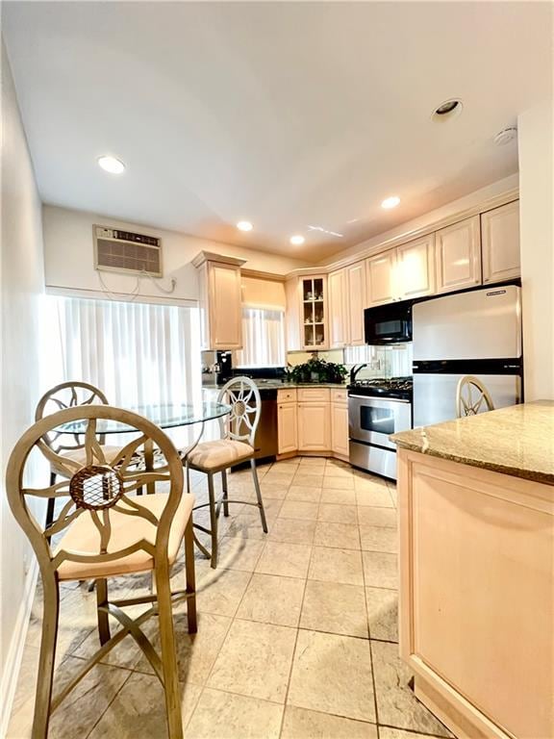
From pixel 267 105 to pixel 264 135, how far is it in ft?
0.75

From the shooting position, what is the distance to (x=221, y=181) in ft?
8.00

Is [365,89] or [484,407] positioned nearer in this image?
[365,89]

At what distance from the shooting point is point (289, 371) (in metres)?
4.27

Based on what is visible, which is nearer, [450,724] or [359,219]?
[450,724]

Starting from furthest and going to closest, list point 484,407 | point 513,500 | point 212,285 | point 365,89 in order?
point 212,285, point 484,407, point 365,89, point 513,500

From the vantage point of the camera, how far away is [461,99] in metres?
1.73

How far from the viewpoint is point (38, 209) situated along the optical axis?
255 centimetres

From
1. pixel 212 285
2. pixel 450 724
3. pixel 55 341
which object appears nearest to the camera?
pixel 450 724

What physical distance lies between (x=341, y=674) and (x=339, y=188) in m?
3.13

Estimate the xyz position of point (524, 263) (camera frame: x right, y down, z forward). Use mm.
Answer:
(1603, -688, 1906)

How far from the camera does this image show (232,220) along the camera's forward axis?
10.4ft

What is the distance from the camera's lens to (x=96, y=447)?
886 millimetres

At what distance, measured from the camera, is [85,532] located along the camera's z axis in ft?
3.48

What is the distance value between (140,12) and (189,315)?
8.35ft

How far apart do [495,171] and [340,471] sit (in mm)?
3039

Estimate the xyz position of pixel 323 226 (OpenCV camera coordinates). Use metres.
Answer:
(0.53, -1.63, 3.36)

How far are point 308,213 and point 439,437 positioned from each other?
109 inches

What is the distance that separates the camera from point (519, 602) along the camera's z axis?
2.44 ft

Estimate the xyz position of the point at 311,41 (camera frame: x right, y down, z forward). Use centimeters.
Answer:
(16, -154, 139)

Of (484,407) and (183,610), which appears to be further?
(484,407)

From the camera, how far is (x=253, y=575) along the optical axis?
5.43 feet

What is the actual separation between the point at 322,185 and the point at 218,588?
300 cm
